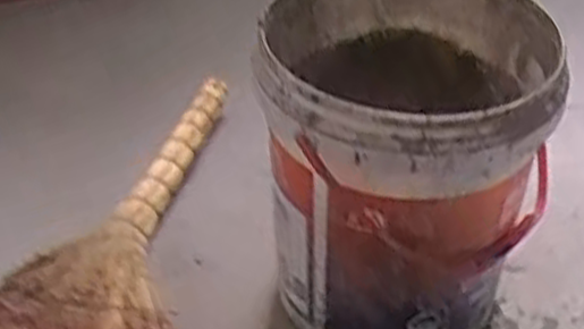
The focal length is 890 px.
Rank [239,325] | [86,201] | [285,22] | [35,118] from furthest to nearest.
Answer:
[86,201] > [35,118] > [239,325] > [285,22]

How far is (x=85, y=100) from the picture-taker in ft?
4.228

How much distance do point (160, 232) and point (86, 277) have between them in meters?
0.107

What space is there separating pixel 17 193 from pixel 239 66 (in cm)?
37.0

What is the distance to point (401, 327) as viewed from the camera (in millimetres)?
910

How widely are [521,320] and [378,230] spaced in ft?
0.950

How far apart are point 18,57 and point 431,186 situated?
20.62 inches

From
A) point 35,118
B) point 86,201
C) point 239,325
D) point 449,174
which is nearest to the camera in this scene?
point 449,174

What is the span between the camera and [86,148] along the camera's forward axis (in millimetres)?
1394

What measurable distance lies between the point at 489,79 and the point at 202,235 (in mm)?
397

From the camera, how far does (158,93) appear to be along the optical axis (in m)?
1.464

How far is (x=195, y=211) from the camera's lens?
1.107 meters

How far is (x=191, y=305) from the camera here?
1052mm

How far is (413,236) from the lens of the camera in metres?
0.805

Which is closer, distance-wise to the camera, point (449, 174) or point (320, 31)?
point (449, 174)

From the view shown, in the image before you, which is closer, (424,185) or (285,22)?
(424,185)

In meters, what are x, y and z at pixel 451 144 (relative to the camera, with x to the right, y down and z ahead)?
(0.133, -0.017, 0.741)

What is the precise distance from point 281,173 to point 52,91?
1.434ft

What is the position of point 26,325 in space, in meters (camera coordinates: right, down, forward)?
(-0.277, 0.168, 0.950)

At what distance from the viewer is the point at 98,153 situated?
1433mm

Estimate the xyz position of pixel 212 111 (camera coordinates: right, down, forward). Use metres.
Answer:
(-0.104, -0.069, 1.183)

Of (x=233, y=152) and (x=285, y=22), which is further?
(x=233, y=152)

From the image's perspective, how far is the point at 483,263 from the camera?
879mm
